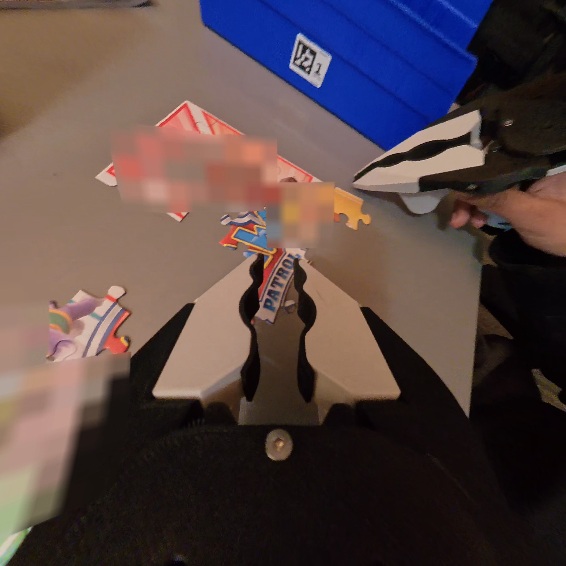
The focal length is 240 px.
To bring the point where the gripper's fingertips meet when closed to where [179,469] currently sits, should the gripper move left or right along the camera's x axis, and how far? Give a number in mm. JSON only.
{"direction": "left", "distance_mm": 20}

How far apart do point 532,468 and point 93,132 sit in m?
0.442

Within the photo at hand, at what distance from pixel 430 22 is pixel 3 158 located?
0.491 meters

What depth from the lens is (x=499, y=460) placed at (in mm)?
204

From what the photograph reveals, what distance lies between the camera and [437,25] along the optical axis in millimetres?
314

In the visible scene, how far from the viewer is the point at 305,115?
0.881ft

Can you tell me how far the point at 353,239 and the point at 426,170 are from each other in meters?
0.077

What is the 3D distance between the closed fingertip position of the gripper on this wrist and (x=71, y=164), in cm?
17.0

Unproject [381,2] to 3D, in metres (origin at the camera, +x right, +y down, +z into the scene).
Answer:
(0.079, -0.224, 0.190)

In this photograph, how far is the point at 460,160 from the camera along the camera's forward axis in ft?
0.586

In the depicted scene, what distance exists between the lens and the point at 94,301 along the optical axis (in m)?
0.147

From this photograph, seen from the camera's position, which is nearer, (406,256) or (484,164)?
(484,164)

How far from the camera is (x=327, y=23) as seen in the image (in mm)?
218

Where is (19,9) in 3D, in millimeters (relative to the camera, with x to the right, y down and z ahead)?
(-227, -236, 205)

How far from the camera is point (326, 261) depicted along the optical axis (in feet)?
0.683

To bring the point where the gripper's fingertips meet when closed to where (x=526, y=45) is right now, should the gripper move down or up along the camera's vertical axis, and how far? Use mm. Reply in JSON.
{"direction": "up", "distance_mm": 1192}

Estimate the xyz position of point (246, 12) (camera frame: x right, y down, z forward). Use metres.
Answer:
(-0.037, -0.275, 0.241)

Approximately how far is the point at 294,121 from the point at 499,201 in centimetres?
20.8

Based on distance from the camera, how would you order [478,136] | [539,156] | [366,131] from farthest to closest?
[366,131] → [478,136] → [539,156]

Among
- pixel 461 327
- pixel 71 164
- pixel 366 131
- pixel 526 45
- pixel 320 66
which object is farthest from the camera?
pixel 526 45

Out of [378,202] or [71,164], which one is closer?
[71,164]

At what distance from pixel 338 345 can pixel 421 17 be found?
18.61 inches

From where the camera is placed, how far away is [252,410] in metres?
0.152

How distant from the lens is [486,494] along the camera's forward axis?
1.83 inches

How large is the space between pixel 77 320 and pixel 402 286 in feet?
0.816

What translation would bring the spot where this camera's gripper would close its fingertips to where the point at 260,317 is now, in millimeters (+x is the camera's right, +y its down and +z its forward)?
(-17, 40, 21)
